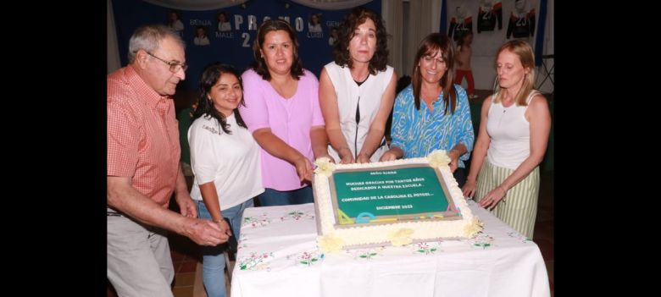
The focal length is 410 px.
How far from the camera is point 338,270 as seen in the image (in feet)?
4.94

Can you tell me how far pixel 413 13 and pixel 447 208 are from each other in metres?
10.1

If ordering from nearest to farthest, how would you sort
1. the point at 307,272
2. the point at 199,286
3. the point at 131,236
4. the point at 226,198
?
the point at 307,272 → the point at 131,236 → the point at 226,198 → the point at 199,286

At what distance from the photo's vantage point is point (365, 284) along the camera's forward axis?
1.54m

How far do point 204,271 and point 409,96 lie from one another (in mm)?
1669

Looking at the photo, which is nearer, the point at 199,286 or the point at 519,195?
the point at 519,195

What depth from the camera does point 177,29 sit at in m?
9.26

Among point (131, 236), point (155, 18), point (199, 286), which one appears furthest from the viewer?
point (155, 18)

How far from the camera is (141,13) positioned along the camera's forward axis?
358 inches

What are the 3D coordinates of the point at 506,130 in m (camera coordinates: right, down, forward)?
(1.05, -0.11, 2.46)

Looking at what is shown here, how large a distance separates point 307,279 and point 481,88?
8.92 m

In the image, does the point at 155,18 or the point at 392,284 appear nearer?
the point at 392,284

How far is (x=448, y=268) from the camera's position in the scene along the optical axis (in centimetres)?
158

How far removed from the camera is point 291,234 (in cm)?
180

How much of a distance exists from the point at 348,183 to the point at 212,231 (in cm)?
61

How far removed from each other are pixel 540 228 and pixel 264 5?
7940 millimetres

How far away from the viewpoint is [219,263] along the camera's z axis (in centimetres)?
246

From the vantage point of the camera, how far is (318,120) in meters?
2.62

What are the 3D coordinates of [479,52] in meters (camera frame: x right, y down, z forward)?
(3.45, -2.22, 9.52)

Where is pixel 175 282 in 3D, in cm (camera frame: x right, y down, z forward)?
(-126, 109, 336)

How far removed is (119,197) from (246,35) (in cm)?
853

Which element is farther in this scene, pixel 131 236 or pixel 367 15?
pixel 367 15

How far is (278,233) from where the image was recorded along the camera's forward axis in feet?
5.99
